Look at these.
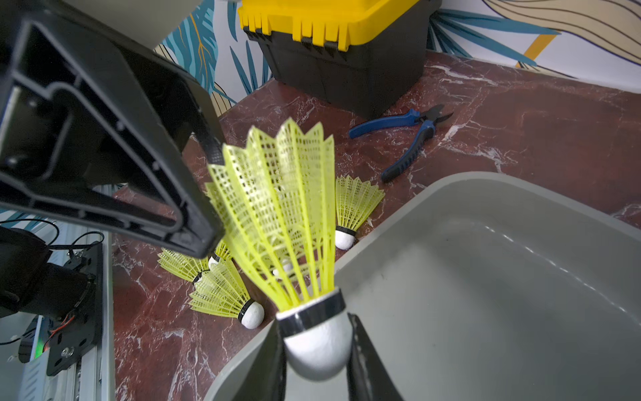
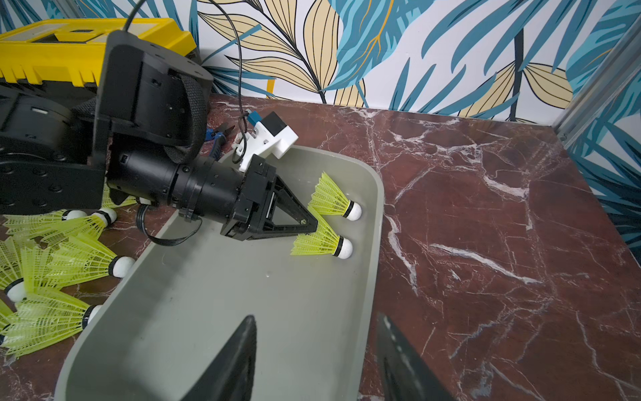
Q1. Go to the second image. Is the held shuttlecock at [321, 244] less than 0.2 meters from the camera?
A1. no

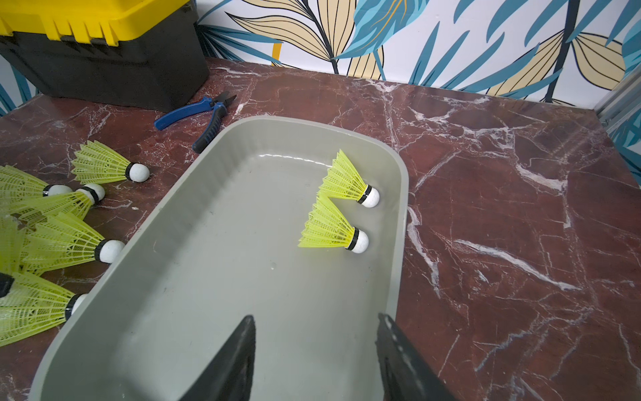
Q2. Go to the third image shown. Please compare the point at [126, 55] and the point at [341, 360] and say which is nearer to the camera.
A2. point at [341, 360]

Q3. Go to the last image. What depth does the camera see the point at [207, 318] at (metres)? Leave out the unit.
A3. 0.241

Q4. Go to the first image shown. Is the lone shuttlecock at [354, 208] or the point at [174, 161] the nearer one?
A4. point at [174, 161]

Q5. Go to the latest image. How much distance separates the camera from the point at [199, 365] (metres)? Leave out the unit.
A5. 0.220

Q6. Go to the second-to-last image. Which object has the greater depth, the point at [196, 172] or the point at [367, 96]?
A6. point at [367, 96]

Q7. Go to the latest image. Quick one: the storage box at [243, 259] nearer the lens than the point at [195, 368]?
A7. no

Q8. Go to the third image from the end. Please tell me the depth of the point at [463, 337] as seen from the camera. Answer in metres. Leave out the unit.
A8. 0.201

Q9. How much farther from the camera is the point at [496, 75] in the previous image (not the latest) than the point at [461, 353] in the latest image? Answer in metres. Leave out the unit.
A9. 0.243

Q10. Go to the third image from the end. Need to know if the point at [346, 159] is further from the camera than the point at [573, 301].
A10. yes

